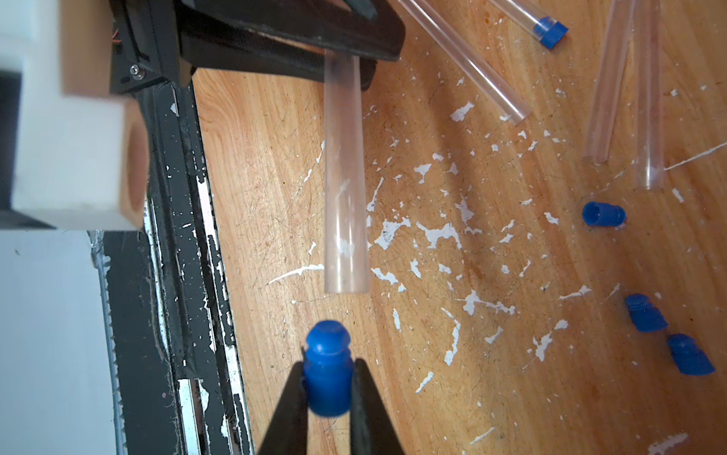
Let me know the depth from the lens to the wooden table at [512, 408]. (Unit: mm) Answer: ~242 millimetres
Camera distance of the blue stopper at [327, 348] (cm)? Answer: ~8.8 centimetres
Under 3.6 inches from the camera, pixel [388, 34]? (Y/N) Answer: N
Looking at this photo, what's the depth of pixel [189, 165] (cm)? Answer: ~26.3 centimetres
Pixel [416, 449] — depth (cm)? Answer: ~24.5 centimetres
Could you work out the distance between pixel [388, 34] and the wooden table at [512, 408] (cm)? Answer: ~25.2 centimetres
